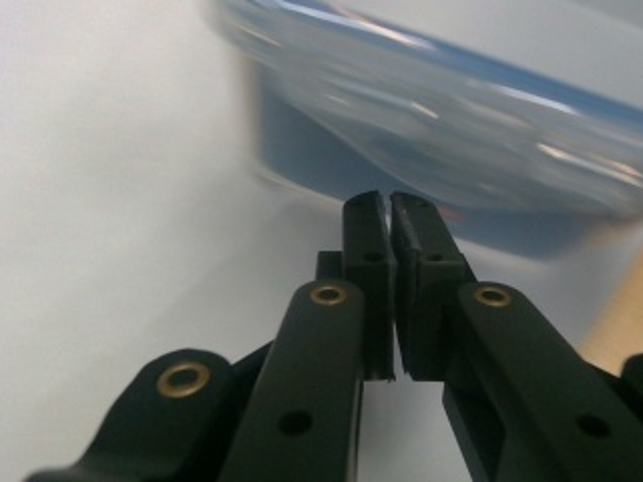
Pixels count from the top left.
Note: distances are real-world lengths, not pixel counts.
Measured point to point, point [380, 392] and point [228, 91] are 0.110 meters apart.
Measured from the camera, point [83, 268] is 0.122 meters away.
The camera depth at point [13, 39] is 0.151 meters.
